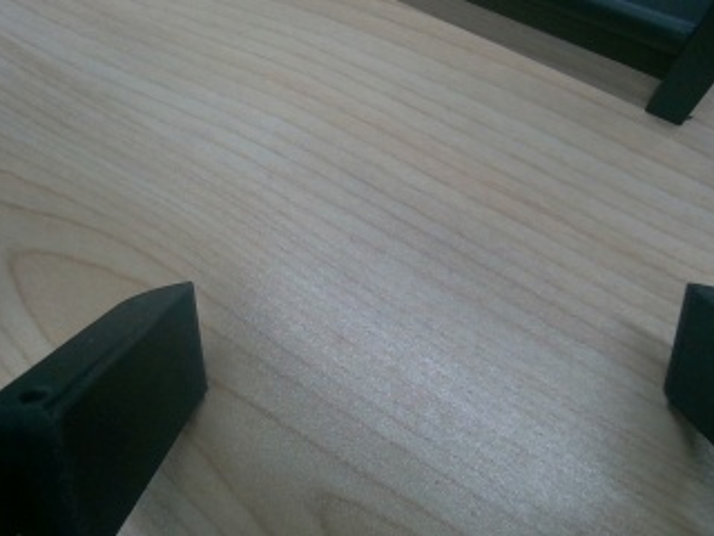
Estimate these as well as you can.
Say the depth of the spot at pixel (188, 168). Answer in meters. 0.090 meters
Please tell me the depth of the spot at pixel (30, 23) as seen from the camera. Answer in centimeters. 11.0 centimeters
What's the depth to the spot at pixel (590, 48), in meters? 0.101 meters
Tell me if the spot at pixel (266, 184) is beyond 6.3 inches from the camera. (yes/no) no
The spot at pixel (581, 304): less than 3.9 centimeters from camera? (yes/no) no
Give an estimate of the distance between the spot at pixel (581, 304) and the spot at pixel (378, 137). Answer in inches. 1.8 inches
